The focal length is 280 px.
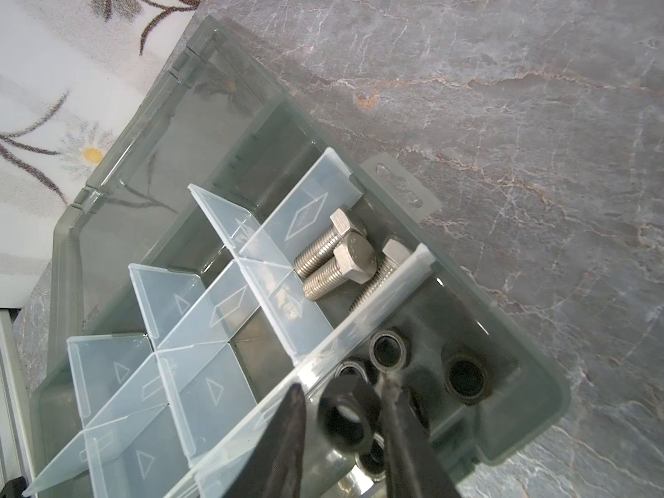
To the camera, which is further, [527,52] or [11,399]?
[11,399]

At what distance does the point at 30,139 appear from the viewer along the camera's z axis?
33.4 centimetres

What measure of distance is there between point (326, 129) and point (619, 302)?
7.62 inches

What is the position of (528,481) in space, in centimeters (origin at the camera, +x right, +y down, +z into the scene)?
(8.9, 9.8, 12.7)

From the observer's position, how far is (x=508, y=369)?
131 millimetres

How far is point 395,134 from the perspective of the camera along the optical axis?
186mm

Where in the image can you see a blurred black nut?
(344,420)

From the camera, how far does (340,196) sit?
17.0cm

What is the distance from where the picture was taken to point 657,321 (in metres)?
0.116

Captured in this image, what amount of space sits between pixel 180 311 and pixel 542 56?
0.269m

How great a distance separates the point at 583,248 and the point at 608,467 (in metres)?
0.087

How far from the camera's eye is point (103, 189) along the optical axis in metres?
0.338

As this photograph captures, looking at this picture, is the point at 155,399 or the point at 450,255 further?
the point at 155,399

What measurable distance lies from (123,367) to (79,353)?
0.029m

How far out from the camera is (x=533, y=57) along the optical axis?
0.156 meters

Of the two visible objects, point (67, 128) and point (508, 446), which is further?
point (67, 128)

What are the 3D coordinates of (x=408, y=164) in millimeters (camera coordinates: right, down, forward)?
(50, -51, 179)

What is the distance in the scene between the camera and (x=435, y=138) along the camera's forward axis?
0.174m
